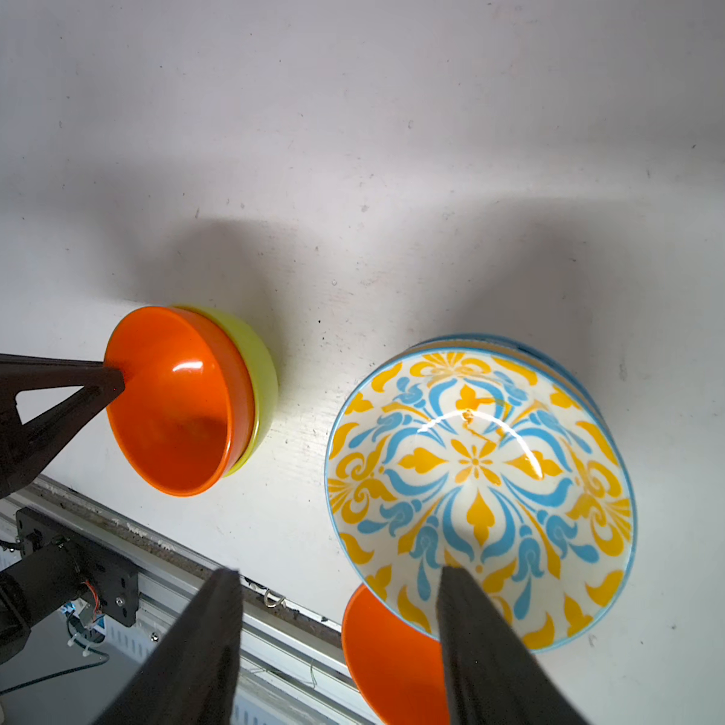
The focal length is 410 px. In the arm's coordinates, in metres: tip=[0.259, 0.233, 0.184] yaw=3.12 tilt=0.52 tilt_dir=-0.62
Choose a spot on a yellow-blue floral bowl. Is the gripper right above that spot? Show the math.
Yellow-blue floral bowl: at (478, 476)
Where the gripper would land: (445, 423)
Offset right in the image ≈ 0.017 m
Offset up in the image ≈ -0.023 m
Image right, in the arm's axes = (cos(yaw), sin(yaw)) = (cos(3.12), sin(3.12)) = (-1.000, 0.022)
Image up, in the arm's axes = (-sin(yaw), cos(yaw)) = (-0.022, -1.000)
Move = offset right × image right + offset up × image up = 0.017 × (-1.000, 0.022) + (-0.023) × (-0.022, -1.000) = (-0.016, 0.023) m
Target = tip + move = (0.259, 0.233) + (-0.016, 0.023) = (0.243, 0.256) m
Distance to move = √((-0.016)² + 0.023²) = 0.028 m
Lined up (within 0.02 m)? 0.028 ≥ 0.02, so no
